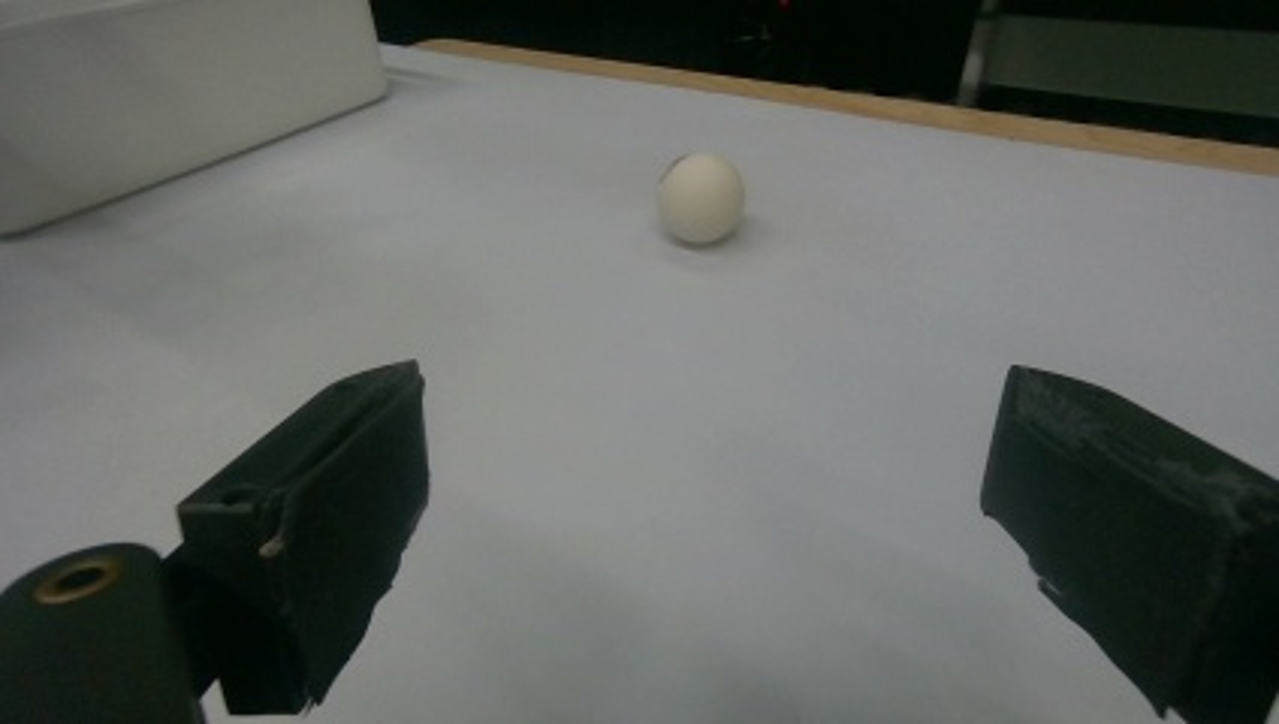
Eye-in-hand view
Turning the image 90 degrees clockwise, in which half would the white container @ (149,82) land, bottom or top? Answer: Top.
If only the left half of the picture were kept, would the part of the white container @ (149,82) be cropped out? Answer: No.
